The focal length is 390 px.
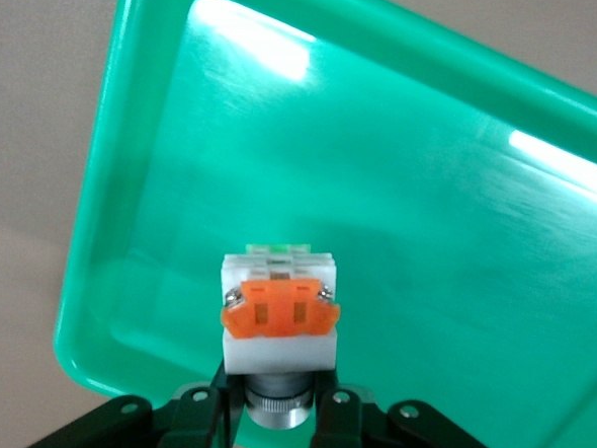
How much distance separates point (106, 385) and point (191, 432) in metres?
0.177

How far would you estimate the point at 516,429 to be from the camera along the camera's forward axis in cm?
24.9

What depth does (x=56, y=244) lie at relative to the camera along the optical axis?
23.3cm

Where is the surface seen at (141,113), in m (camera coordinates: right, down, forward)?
(-0.078, -0.055, 0.196)

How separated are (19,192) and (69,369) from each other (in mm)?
108

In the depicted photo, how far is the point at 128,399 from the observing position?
0.111m

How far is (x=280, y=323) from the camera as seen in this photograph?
12.1 centimetres

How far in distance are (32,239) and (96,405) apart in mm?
126

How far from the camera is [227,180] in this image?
0.212 meters

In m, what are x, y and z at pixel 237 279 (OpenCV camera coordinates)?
(-0.020, 0.018, 0.127)

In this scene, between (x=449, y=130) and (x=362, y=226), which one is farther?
(x=362, y=226)

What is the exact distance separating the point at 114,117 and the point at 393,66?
0.132 m

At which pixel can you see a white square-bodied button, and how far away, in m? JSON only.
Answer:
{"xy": [279, 317], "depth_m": 0.120}

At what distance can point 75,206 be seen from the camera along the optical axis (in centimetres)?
22.5

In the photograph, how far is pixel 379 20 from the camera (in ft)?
0.531

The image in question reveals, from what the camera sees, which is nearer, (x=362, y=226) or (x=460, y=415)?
(x=362, y=226)

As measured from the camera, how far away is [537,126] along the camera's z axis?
7.23 inches

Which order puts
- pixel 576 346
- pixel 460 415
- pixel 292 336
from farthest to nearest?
1. pixel 460 415
2. pixel 576 346
3. pixel 292 336
